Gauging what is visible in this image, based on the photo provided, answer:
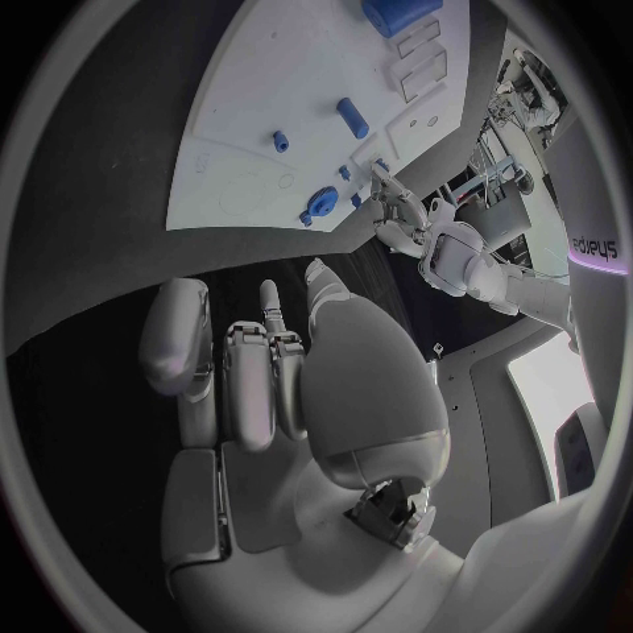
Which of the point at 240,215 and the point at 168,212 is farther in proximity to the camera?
the point at 240,215

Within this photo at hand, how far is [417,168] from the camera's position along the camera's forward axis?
344 mm

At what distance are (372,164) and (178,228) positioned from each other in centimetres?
30.1

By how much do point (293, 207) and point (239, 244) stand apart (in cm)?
11.1

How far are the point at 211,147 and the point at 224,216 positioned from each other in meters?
0.10

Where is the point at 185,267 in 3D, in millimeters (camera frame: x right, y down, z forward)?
(-215, -66, 248)

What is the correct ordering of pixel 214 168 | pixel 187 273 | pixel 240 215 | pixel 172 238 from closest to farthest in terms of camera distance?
pixel 214 168 → pixel 172 238 → pixel 240 215 → pixel 187 273

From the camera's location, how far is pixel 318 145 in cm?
17.1

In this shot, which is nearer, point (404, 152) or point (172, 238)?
point (172, 238)

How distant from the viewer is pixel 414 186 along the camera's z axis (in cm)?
44.3

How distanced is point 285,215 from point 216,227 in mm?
119

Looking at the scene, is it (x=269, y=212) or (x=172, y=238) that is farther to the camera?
(x=269, y=212)

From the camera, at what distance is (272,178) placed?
19.8 centimetres

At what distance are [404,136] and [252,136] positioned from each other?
244 mm

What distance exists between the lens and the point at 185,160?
0.363ft

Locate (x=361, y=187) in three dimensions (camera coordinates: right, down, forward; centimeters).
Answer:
(10.2, -21.4, 32.4)

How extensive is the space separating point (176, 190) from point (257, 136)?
0.307 feet

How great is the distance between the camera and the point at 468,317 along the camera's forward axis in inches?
79.91

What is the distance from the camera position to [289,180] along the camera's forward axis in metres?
0.22

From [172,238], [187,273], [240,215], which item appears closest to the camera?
[172,238]

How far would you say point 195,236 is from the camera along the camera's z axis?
0.21 m

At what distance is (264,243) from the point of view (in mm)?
345

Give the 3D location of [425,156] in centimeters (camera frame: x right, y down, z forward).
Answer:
(26.5, -30.2, 30.3)
